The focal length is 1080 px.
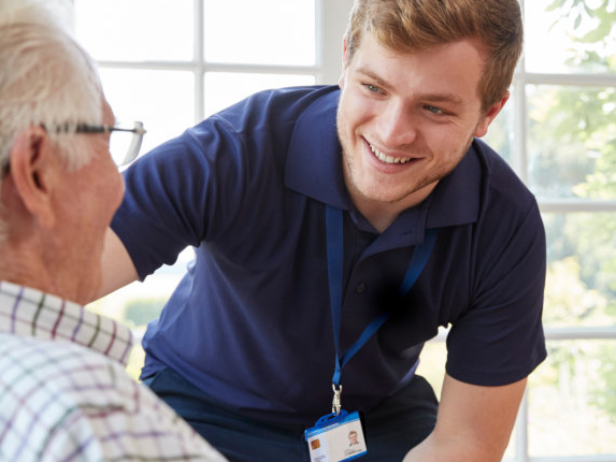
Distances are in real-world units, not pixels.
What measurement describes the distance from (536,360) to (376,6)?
60 cm

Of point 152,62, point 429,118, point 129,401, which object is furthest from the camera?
point 152,62

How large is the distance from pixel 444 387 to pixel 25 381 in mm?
968

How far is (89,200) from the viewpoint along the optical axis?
91 centimetres

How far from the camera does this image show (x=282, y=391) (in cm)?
161

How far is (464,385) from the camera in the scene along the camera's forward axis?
158cm

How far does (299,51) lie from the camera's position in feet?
7.82

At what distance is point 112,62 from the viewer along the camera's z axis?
7.51ft

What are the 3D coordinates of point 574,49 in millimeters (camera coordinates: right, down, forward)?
(627, -425, 2513)

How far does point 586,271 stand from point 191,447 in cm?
188

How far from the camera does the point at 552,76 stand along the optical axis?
2.46m

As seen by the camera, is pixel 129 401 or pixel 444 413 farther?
pixel 444 413

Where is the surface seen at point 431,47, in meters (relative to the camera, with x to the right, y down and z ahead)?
(0.16, -0.23, 1.35)

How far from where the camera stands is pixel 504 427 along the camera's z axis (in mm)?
1586

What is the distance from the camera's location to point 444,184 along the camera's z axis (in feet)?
5.05

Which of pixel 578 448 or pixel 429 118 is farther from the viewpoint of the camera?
pixel 578 448

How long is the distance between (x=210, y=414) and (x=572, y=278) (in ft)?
3.87

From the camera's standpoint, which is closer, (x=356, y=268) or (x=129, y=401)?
(x=129, y=401)

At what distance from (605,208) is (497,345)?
1.05 metres

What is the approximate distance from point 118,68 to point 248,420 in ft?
3.15

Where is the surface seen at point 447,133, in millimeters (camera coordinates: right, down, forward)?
(185, -128, 1417)

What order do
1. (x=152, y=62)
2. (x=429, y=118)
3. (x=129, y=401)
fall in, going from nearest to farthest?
(x=129, y=401) < (x=429, y=118) < (x=152, y=62)

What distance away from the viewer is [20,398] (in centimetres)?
72
